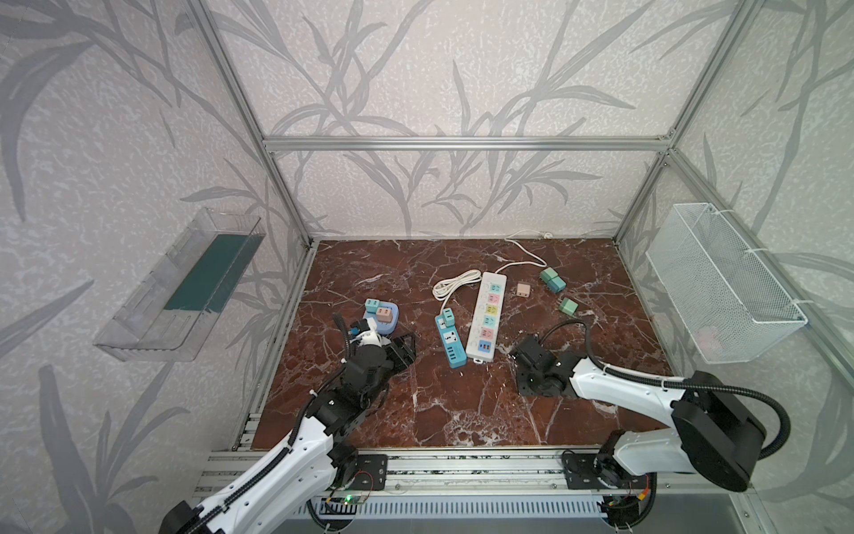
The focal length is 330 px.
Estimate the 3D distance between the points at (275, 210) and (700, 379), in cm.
117.6
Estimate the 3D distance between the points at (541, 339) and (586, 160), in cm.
61.3
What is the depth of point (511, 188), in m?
1.13
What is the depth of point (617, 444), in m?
0.66
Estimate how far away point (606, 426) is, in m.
0.83
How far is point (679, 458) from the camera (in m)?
0.51
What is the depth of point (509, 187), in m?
1.13
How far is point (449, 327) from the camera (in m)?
0.97
